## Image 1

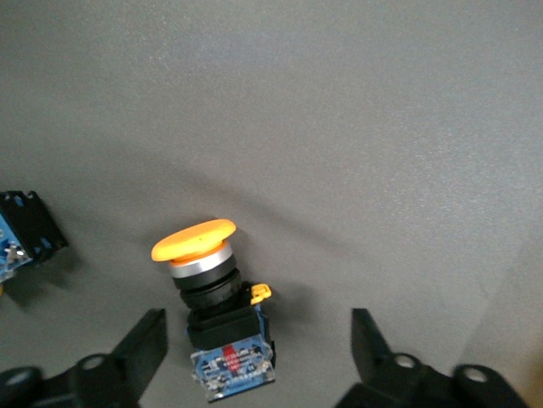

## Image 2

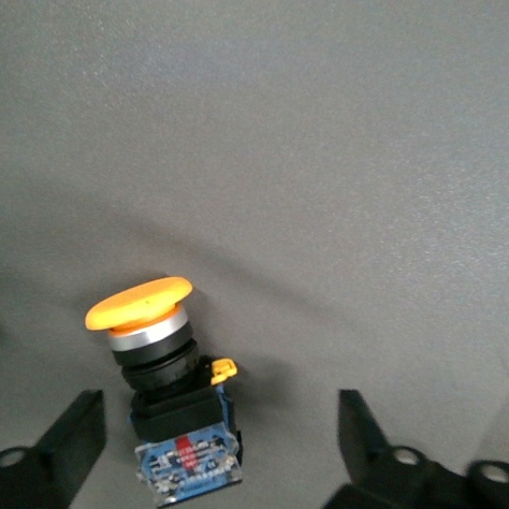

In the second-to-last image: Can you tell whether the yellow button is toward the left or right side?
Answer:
left
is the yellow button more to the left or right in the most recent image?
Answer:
left
